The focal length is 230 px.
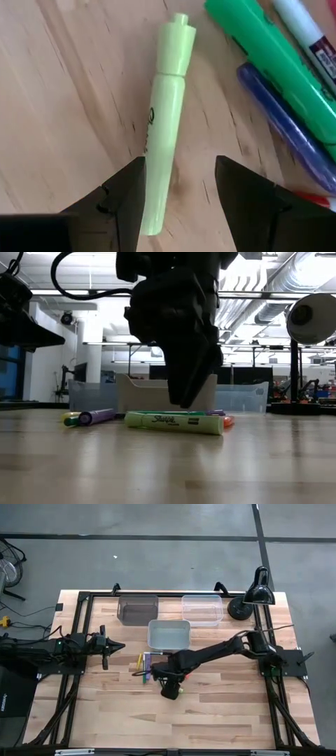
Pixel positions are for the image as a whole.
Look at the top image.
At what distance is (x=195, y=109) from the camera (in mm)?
127

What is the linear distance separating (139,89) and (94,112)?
0.102 feet

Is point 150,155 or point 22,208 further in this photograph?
point 22,208

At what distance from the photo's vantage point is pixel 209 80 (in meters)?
0.122

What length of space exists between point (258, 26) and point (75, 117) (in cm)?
10.8

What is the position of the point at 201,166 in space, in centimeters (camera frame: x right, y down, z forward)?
(2.0, 2.4, 13.5)

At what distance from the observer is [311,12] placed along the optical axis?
10.9cm

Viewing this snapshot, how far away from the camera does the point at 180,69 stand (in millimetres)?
105

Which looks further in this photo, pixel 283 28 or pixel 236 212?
pixel 283 28

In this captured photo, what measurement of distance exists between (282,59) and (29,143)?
0.493ft

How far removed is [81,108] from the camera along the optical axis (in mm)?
134

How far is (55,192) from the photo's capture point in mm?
150

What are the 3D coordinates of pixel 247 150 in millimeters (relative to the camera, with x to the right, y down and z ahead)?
(45, 14, 129)

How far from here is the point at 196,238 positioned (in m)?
0.147

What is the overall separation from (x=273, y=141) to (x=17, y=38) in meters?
0.156

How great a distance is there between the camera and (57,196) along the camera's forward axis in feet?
0.495

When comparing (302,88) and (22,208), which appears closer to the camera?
(302,88)
